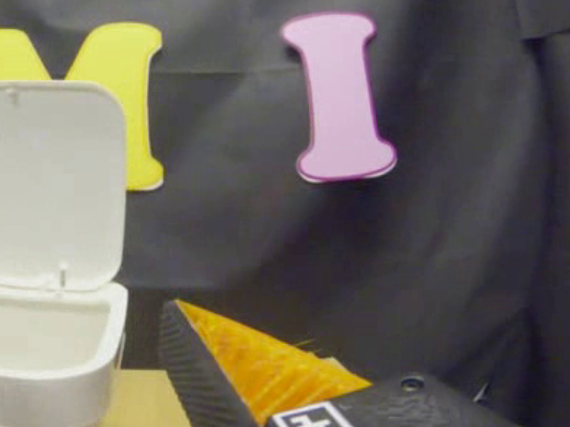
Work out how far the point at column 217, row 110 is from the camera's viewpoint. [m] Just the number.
0.706
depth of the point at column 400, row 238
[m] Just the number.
0.777
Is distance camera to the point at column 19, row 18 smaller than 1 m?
yes
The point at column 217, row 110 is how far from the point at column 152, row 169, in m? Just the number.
0.147
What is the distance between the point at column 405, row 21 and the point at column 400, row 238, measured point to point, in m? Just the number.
0.396
